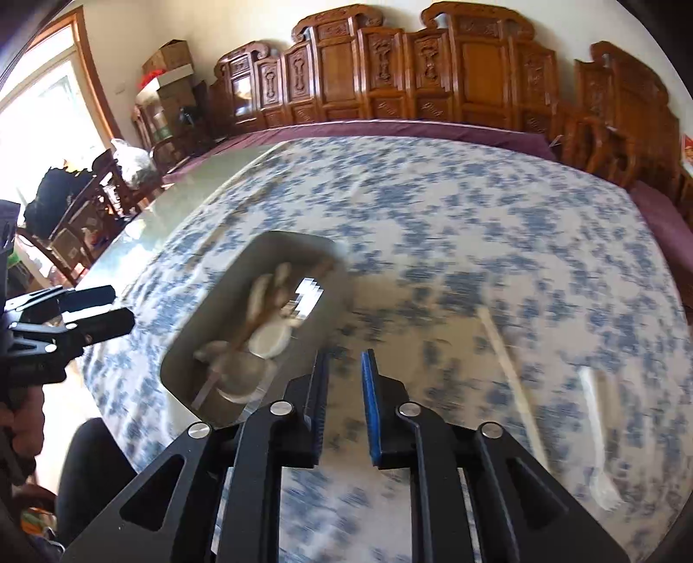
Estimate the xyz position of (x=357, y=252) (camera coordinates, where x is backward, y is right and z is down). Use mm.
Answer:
(-330, 16, -50)

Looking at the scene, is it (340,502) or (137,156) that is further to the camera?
(137,156)

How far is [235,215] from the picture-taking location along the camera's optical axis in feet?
1.497

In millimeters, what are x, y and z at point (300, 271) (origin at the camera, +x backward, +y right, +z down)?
(-318, -54, -25)

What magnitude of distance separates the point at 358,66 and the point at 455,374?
1.397 meters

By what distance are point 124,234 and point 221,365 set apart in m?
0.716

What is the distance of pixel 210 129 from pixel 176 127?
0.288 meters

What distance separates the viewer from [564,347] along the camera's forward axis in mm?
195

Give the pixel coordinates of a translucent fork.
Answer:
(597, 426)

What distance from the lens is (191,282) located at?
1.181ft

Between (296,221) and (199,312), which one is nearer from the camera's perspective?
(199,312)

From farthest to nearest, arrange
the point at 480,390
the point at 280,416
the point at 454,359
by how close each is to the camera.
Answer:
the point at 454,359 → the point at 480,390 → the point at 280,416

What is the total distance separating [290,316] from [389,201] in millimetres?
245

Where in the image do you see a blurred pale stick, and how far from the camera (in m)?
(505, 355), 0.209 m

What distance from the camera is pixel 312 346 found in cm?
23.1

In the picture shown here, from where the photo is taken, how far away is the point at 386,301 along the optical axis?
0.903ft

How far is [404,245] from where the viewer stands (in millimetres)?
323

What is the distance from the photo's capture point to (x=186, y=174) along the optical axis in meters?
0.786

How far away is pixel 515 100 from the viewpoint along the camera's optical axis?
2.440 ft
